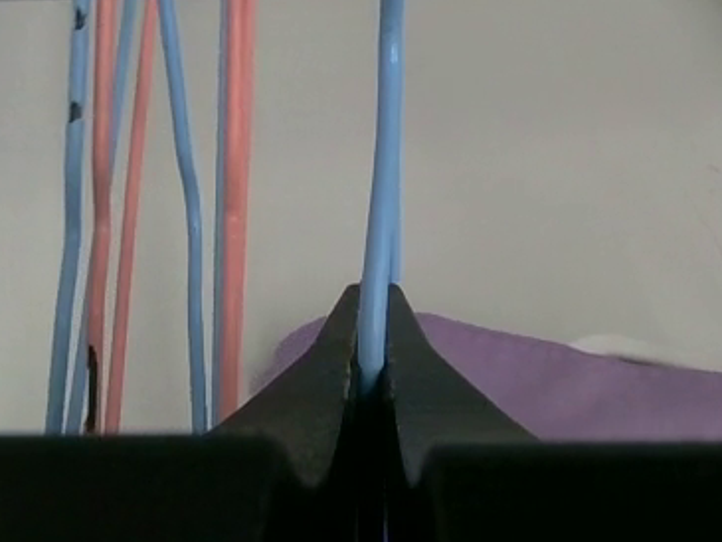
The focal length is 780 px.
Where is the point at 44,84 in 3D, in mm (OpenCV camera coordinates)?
(-243, -144, 582)

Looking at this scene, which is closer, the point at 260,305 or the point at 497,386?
the point at 497,386

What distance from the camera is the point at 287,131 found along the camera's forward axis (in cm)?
60.7

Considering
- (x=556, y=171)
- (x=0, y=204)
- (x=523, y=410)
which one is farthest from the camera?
(x=556, y=171)

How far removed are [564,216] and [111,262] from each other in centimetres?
35.3

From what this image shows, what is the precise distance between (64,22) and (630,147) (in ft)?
1.622

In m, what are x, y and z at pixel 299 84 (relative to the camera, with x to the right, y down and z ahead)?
(-0.051, -0.157, 0.632)

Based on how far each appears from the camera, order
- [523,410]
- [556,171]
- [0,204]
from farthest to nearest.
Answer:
[556,171] → [0,204] → [523,410]

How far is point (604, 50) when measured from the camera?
726mm

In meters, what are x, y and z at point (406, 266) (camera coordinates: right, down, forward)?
(0.034, -0.005, 0.573)

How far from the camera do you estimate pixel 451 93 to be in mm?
660

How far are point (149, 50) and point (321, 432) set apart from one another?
0.576 m

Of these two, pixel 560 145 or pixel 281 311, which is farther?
pixel 560 145

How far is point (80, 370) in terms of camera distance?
1.642 ft

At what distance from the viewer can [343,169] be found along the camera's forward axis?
23.70 inches

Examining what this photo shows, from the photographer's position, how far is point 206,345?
0.522 metres

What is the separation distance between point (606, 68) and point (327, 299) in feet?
1.233

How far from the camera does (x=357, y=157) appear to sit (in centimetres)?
61.0

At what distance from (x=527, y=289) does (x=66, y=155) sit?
354 mm

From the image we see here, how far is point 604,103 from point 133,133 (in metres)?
0.417

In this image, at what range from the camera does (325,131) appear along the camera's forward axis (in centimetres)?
61.5

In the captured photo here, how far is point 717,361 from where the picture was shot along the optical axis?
591mm
